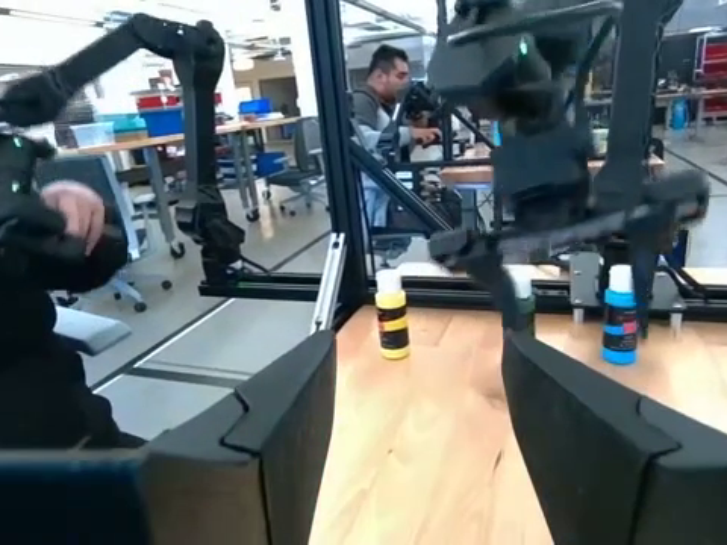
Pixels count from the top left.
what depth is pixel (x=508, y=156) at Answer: 32 cm
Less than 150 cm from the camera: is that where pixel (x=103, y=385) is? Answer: no
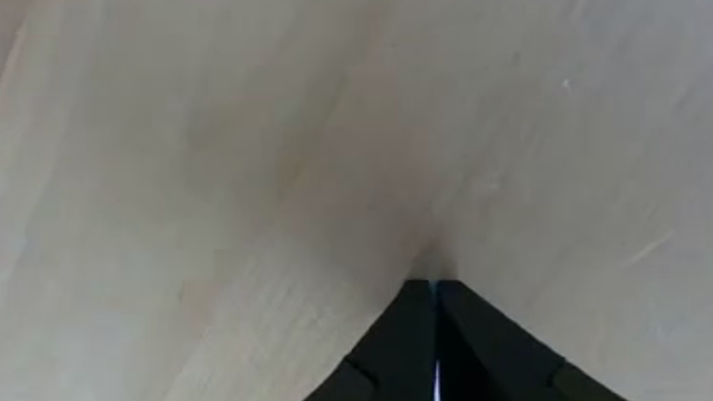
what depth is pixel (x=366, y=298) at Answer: 9 cm
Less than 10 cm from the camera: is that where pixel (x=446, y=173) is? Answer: yes
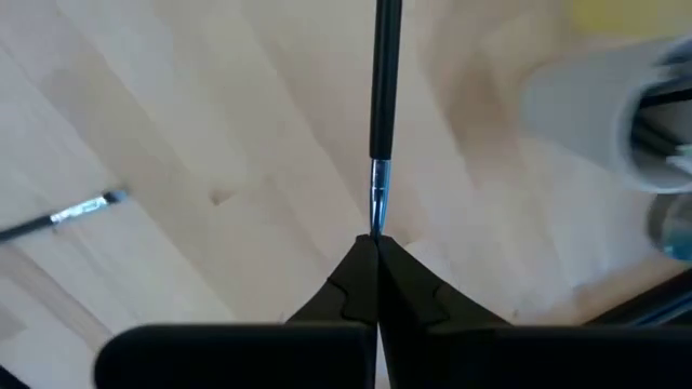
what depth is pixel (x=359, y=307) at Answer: 6 cm
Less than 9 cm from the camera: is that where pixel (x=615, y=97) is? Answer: no
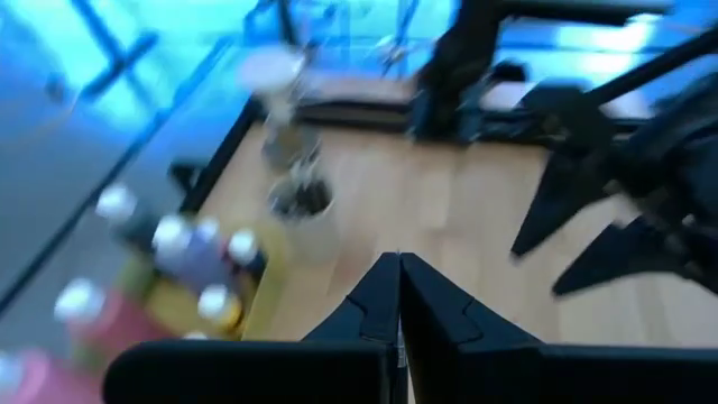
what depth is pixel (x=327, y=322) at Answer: 7 cm
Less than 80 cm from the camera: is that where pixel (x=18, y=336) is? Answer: no
